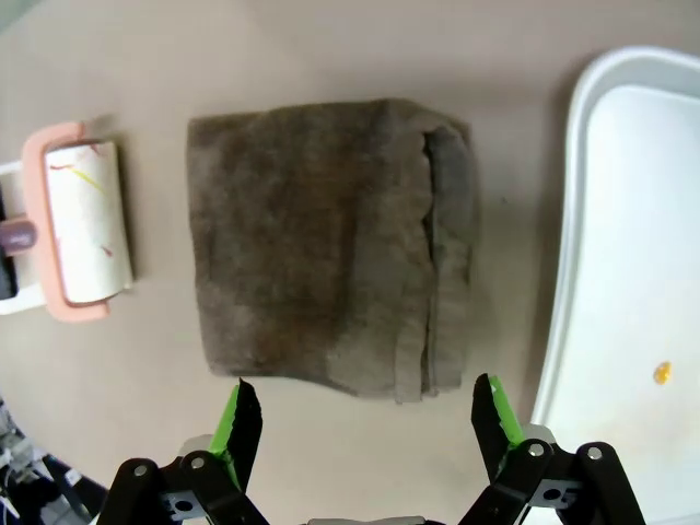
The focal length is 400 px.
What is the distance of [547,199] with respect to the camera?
18.5 centimetres

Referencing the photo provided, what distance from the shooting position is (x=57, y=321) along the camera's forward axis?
33.2 cm

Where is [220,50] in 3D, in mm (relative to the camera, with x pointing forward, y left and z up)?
(206, 78, 131)

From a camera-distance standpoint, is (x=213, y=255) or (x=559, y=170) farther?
(x=213, y=255)

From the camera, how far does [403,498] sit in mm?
273

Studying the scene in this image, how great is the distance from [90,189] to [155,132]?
58 millimetres

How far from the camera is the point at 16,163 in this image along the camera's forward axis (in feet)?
0.67

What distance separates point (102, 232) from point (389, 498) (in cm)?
28.4

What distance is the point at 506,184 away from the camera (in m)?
0.19

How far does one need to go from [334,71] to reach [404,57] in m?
0.04

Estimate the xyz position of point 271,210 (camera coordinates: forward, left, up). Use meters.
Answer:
(0.218, 0.043, 0.033)

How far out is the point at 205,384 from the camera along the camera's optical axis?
0.29 m

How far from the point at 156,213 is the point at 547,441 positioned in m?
0.26

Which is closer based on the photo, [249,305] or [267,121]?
[267,121]

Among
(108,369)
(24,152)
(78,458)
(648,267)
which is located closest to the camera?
(648,267)

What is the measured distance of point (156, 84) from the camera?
0.733 feet

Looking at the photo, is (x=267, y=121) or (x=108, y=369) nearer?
(x=267, y=121)

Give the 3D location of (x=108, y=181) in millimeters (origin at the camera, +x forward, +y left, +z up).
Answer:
(228, 161, 60)

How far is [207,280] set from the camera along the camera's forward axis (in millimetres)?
245

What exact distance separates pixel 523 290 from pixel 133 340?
0.30 metres

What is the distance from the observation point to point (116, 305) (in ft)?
0.96

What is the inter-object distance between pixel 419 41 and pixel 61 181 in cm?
22.5

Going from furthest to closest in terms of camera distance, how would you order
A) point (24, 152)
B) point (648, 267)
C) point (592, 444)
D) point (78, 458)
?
point (78, 458) → point (24, 152) → point (648, 267) → point (592, 444)
